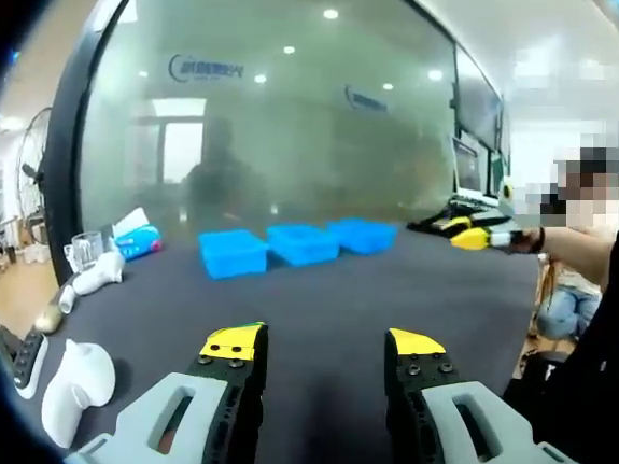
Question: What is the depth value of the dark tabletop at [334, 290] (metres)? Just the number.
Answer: 0.362

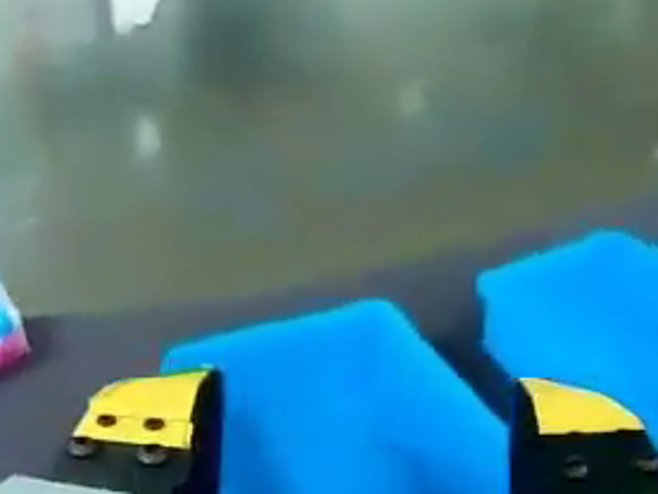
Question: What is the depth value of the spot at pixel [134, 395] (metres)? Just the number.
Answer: 0.095

